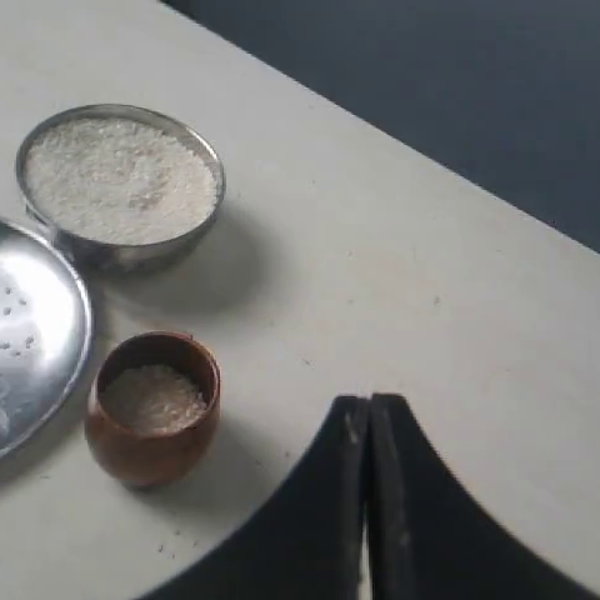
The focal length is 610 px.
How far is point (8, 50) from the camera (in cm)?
57.2
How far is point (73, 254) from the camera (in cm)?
42.6
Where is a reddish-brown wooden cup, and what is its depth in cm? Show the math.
Location: (141, 459)
Edges: (133, 485), (176, 332)
Size in the image = sqrt((176 - 133)^2 + (485 - 332)^2) = 159 px
Physical size: about 9.0 cm
Depth = focal length * physical size / size in the image = 610 * 9.0 / 159 = 34.5 cm
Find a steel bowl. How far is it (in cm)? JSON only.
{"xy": [91, 253], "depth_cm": 41.5}
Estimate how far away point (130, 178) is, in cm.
47.0
